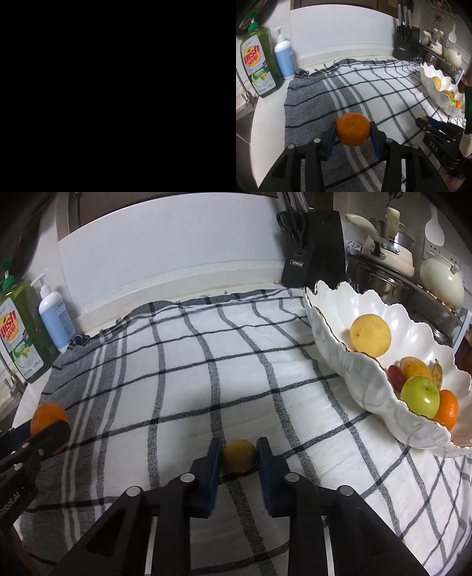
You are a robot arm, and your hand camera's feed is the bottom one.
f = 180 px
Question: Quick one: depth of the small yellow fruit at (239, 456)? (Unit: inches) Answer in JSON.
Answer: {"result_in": 4}

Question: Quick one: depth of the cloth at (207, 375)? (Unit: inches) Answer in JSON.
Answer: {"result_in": 7}

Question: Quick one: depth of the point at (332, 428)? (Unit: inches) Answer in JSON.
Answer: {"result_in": 5}

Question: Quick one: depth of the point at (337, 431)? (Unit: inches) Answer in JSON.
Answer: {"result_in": 5}

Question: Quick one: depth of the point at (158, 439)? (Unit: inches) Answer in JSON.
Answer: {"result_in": 5}

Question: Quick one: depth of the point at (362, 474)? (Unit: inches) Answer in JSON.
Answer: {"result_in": 4}

